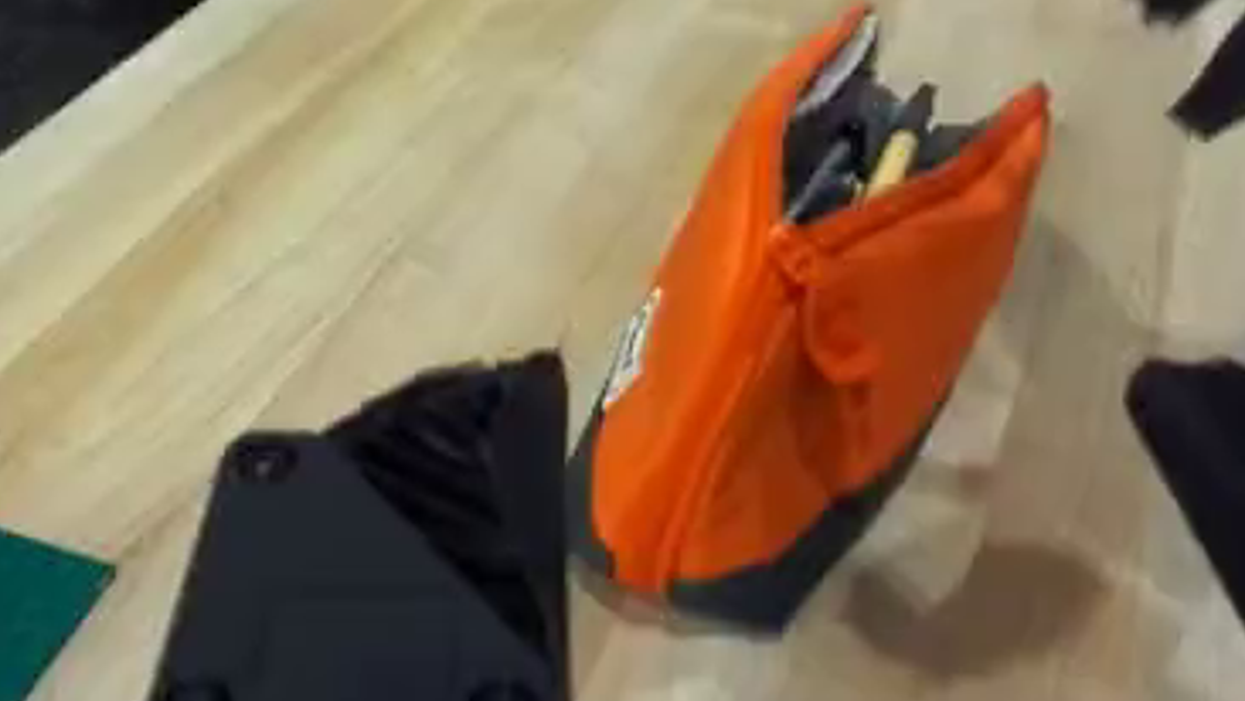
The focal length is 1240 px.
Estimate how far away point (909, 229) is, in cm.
35.3
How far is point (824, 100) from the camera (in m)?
0.412
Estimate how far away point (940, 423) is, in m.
0.415
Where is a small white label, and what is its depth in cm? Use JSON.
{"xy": [634, 335], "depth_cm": 38.6}
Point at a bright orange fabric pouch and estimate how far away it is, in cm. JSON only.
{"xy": [801, 331], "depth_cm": 32.6}
